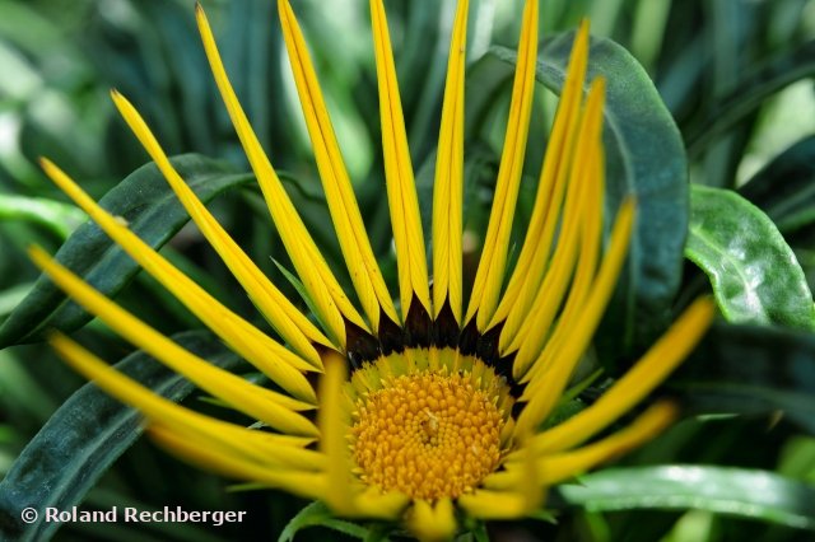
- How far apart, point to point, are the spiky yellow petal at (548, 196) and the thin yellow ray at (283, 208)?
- 0.033 m
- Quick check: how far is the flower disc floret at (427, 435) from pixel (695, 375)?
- 0.035 m
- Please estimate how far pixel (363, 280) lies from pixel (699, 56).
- 0.088 m
